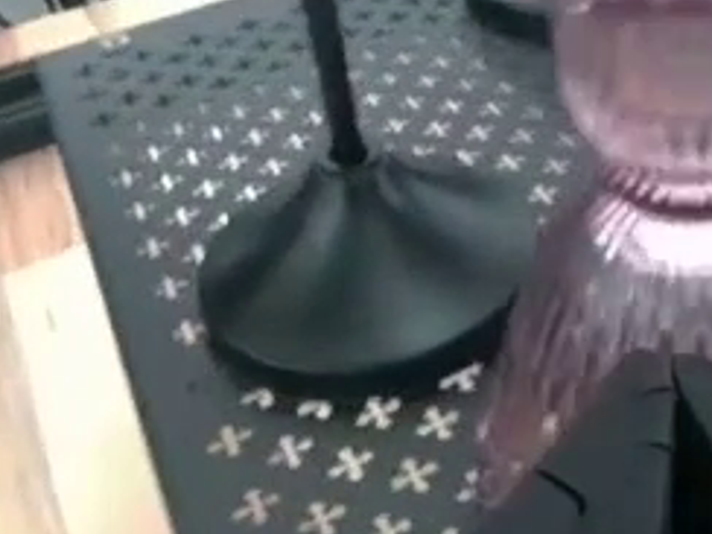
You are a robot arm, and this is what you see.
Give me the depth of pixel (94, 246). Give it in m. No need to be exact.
Roughly 0.23 m.
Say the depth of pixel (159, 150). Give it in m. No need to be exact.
Roughly 0.26 m.
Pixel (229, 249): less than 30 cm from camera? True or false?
True.
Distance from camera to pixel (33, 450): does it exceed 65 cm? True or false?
False.
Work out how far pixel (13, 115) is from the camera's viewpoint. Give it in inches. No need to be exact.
Roughly 22 in.
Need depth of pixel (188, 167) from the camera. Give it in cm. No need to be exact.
Roughly 24 cm.
